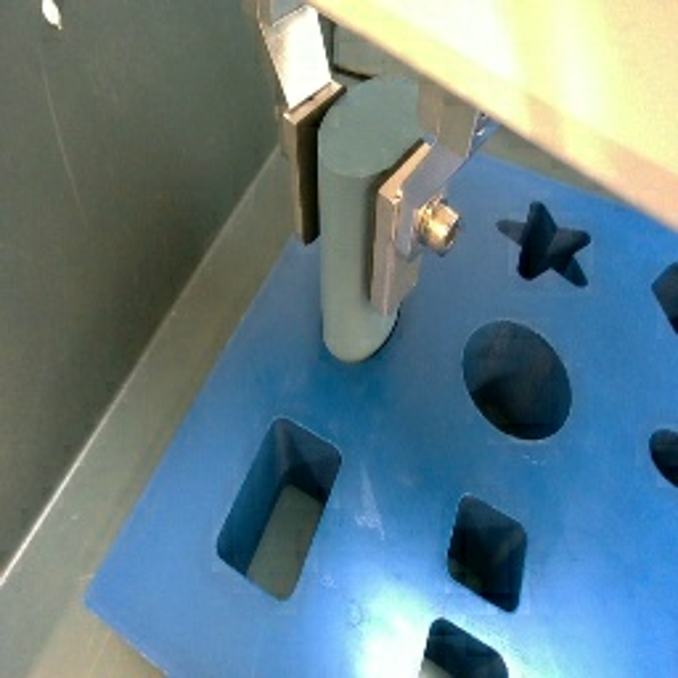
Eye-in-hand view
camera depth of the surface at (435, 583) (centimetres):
13
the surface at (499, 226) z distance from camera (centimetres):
21
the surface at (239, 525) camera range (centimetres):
15
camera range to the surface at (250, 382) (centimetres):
16
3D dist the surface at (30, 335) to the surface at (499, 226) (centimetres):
22
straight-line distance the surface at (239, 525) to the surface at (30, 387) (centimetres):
11
